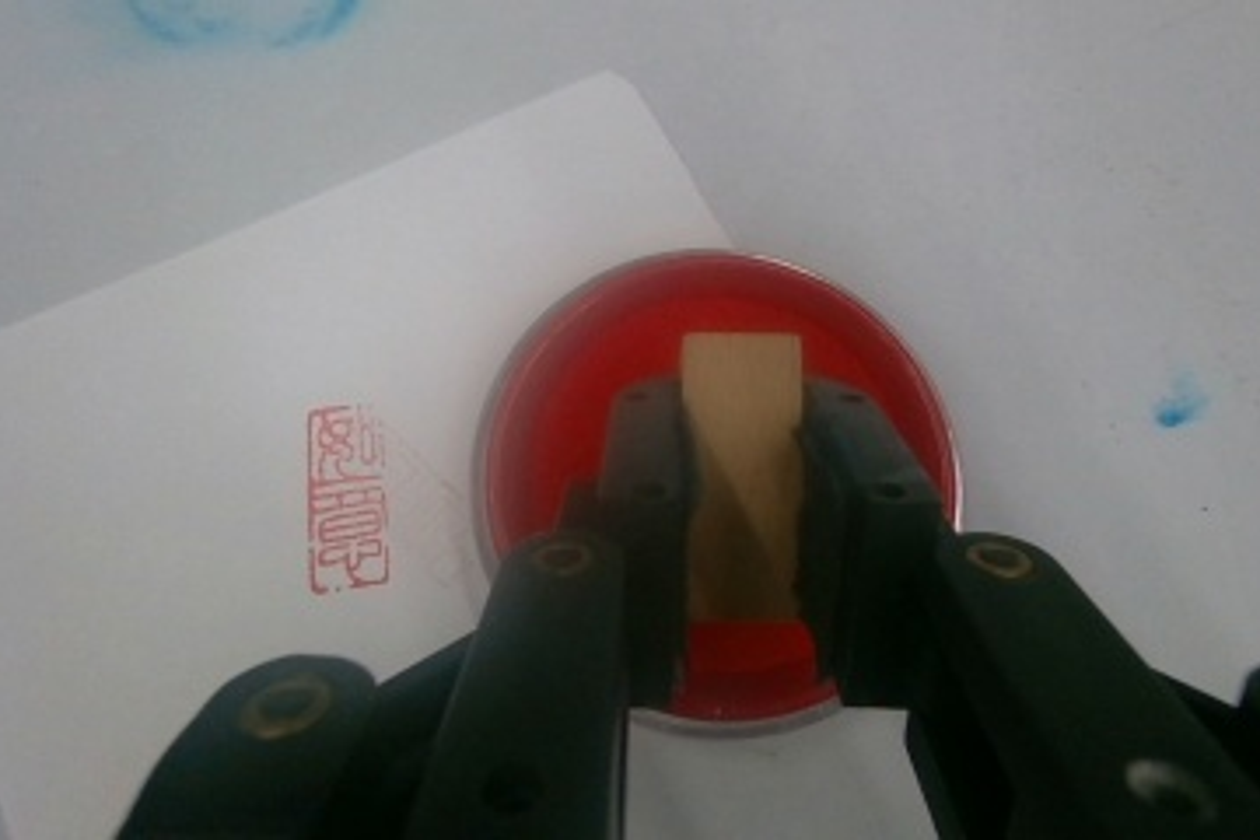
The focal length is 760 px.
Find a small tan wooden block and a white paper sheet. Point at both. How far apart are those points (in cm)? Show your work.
Small tan wooden block: at (740, 365), depth ≈ 9.4 cm
White paper sheet: at (127, 460), depth ≈ 12.8 cm
Difference across the image ≈ 10.2 cm
Depth difference = 12.8 - 9.4 = 3.4 cm
Total distance = sqrt(difference across the image^2 + depth difference^2) = sqrt(10.2^2 + 3.4^2) = 10.8 cm
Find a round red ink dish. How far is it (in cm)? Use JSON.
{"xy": [600, 344], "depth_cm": 12.7}
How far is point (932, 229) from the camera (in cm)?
15.3
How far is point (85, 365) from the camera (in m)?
0.132
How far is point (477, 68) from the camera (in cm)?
15.5
